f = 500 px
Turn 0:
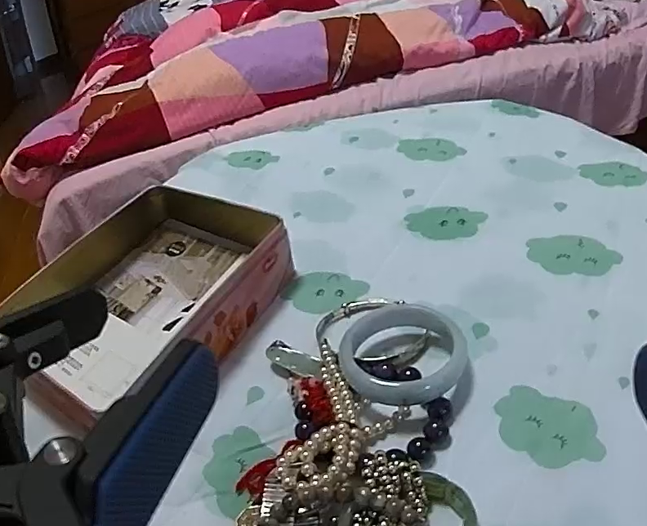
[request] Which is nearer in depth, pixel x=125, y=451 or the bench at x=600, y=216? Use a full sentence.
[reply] Of pixel x=125, y=451 and the bench at x=600, y=216, nearest the camera position is pixel x=125, y=451.
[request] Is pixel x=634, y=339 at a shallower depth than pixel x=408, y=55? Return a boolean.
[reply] true
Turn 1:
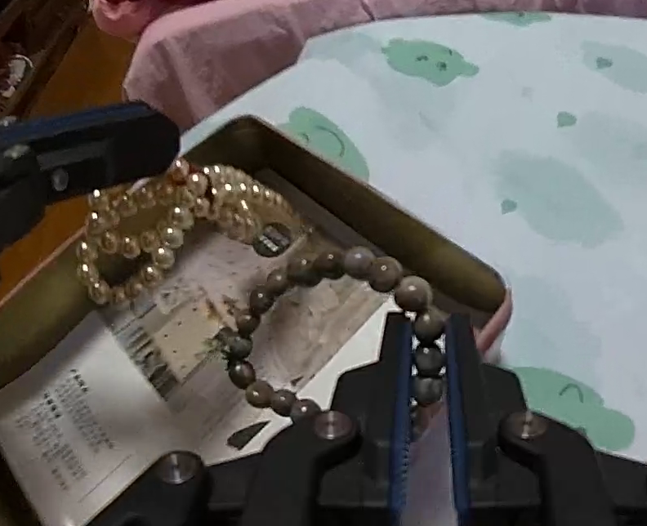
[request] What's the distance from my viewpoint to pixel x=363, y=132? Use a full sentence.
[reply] Pixel x=363, y=132 sits 26.6 centimeters from the camera.
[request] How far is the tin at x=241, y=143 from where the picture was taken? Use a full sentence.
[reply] The tin at x=241, y=143 sits 23.0 centimeters from the camera.
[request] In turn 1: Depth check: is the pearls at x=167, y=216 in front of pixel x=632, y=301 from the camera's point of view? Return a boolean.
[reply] true
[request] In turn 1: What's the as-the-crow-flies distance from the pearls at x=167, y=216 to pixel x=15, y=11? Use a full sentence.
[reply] Going straight from the pearls at x=167, y=216 to pixel x=15, y=11 covers 198.3 centimeters.
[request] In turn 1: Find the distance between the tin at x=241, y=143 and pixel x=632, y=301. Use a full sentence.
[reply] The estimated distance from pixel x=632, y=301 to the tin at x=241, y=143 is 19.0 centimeters.
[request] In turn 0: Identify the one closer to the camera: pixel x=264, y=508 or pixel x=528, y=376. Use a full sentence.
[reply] Of the two, pixel x=264, y=508 and pixel x=528, y=376, the one nearest the camera is pixel x=264, y=508.
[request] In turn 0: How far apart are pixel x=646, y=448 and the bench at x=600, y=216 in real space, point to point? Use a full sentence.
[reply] Taking depth into account, pixel x=646, y=448 and the bench at x=600, y=216 are 21.1 centimeters apart.
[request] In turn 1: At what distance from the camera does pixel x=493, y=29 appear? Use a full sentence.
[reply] Pixel x=493, y=29 lies at roughly 29.7 centimeters from the camera.
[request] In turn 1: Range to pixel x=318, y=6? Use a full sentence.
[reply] Judging by eye, pixel x=318, y=6 is 69.6 centimeters from the camera.
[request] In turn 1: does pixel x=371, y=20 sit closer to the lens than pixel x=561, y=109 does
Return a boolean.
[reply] false
